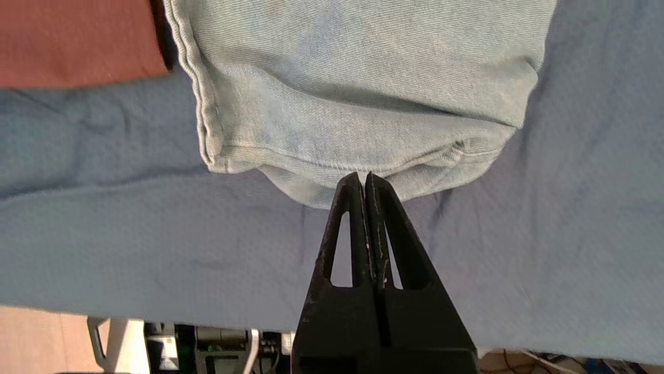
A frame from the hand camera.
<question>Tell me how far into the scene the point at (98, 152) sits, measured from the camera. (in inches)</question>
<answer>11</answer>
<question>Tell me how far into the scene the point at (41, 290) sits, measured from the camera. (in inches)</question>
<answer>13</answer>
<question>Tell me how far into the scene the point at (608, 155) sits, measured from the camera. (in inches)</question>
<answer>12</answer>
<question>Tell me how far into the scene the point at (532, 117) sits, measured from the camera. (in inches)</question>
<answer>12</answer>
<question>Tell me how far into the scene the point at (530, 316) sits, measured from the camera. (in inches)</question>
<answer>15</answer>
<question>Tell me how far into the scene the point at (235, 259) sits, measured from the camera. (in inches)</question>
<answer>13</answer>
